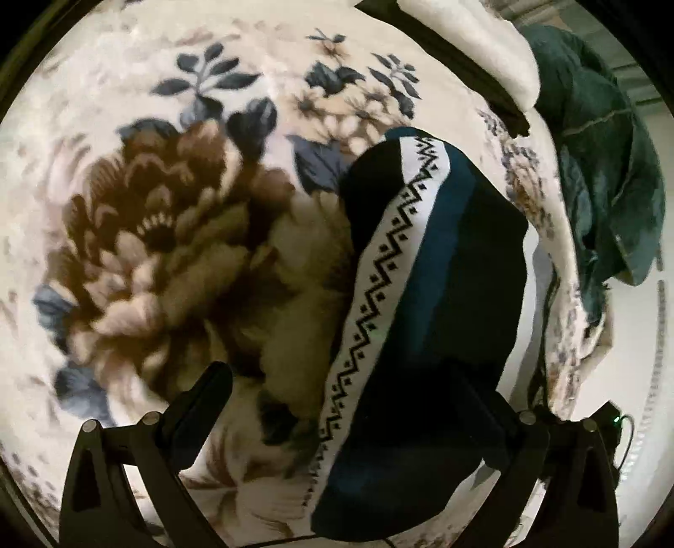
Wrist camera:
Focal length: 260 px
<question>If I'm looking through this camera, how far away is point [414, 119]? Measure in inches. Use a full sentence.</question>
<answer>The depth of point [414, 119] is 7.7 inches.</answer>
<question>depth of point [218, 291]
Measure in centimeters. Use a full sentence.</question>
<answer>Seen from the camera, point [218, 291] lies at a depth of 12.4 centimeters.</answer>
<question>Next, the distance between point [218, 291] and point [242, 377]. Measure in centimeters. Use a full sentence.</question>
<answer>The distance separating point [218, 291] and point [242, 377] is roughly 4.8 centimeters.</answer>
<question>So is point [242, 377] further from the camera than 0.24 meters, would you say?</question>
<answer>no</answer>
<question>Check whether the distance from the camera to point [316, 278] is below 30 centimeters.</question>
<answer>yes</answer>
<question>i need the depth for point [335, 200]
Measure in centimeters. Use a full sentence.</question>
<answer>The z-distance from the camera to point [335, 200] is 15.5 centimeters.</answer>
